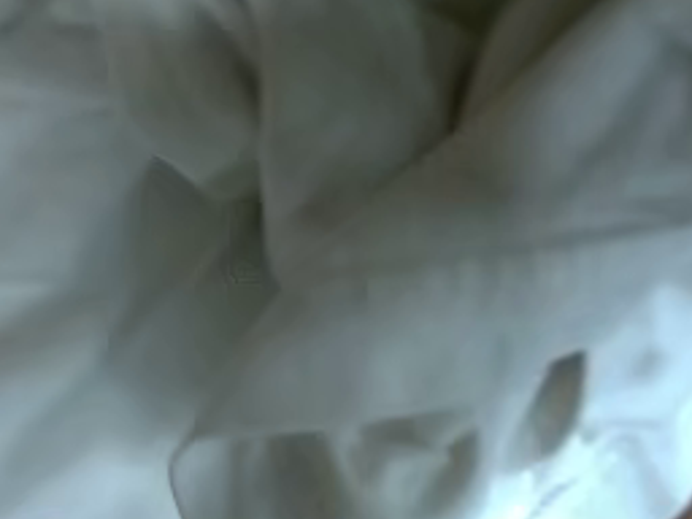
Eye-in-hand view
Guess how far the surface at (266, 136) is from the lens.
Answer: About 13.0 cm
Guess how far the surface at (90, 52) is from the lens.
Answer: About 14.2 cm
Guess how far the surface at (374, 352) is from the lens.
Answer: About 12.3 cm
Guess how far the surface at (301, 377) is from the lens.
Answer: About 12.4 cm
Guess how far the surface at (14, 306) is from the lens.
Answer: About 14.4 cm
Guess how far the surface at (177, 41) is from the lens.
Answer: About 13.7 cm
